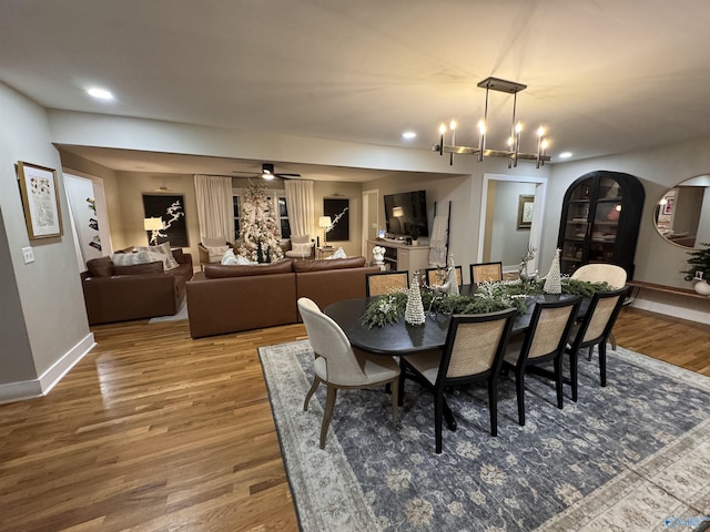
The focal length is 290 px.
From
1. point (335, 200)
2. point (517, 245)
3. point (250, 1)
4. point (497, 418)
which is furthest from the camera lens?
point (335, 200)

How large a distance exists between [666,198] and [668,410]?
11.2ft

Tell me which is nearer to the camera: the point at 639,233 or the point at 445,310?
the point at 445,310

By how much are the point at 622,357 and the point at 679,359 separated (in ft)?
1.75

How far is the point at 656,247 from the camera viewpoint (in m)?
4.24

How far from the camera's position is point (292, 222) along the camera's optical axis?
26.2 ft

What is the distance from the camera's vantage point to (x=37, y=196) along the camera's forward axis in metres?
2.48

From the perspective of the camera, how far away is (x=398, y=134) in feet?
11.8

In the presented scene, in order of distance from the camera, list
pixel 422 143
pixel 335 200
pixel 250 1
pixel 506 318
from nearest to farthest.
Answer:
1. pixel 250 1
2. pixel 506 318
3. pixel 422 143
4. pixel 335 200

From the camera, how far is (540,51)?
5.63ft

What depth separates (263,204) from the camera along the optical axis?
470 centimetres

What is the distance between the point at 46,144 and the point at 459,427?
4.27m

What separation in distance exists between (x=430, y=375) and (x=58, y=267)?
3.44 metres

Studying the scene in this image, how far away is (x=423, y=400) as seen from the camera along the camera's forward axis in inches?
91.4

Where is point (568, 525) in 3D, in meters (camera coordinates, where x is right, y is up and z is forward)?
(1.01, -1.22, 1.38)

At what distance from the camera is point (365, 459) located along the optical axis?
1770mm

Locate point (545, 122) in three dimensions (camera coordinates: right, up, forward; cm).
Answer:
(200, 151, 308)

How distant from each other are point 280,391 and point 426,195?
16.0 ft

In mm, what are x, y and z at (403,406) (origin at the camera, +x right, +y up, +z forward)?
(370, -1077, 2256)

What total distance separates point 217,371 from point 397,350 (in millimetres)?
1933

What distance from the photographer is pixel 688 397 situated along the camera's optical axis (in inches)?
92.1

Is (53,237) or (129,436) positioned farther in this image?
(53,237)

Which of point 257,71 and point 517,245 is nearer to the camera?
point 257,71
